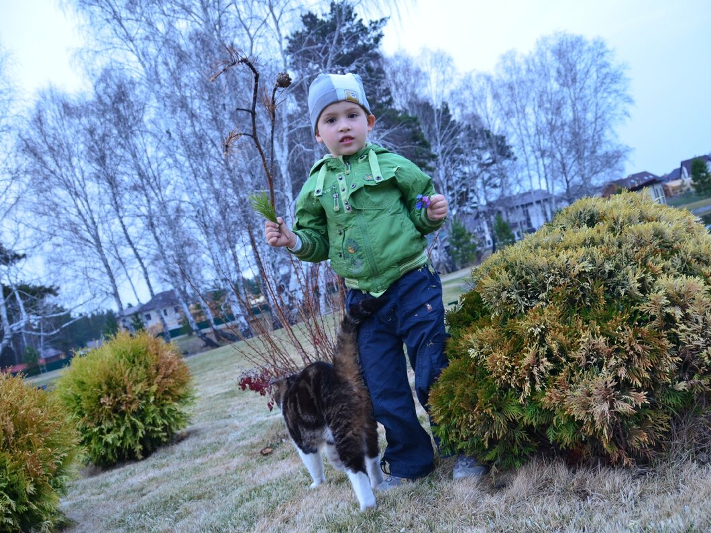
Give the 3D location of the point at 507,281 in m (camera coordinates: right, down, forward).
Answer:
(0.72, 0.07, 2.31)

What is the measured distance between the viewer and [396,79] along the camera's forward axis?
2348 cm

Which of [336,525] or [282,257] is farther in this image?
[282,257]

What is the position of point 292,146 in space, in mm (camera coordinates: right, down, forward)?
(-2106, -4008, 16591)

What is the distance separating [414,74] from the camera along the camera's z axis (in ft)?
78.3

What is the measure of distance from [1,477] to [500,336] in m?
2.80

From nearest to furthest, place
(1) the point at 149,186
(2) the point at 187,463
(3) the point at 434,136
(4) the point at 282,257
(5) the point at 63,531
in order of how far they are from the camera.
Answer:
(5) the point at 63,531, (2) the point at 187,463, (4) the point at 282,257, (1) the point at 149,186, (3) the point at 434,136

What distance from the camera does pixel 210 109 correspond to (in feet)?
44.2

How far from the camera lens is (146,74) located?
14.5 m

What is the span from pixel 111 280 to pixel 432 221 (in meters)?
19.5

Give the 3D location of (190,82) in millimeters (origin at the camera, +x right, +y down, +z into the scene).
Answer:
(-4641, -5169, 14069)

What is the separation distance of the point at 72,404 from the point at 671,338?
4.98 m

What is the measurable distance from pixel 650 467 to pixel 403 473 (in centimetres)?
117

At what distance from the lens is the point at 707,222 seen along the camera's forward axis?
15.1 m

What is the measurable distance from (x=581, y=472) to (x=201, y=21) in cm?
1286

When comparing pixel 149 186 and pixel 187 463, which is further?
pixel 149 186

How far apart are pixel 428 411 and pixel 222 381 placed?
27.0 ft

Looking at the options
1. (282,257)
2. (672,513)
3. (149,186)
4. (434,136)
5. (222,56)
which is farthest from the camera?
(434,136)

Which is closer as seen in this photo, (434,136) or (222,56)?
(222,56)

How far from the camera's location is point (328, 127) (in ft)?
8.63

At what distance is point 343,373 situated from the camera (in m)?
2.59

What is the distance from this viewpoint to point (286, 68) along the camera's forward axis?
12318 mm

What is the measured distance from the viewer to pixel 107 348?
503 centimetres
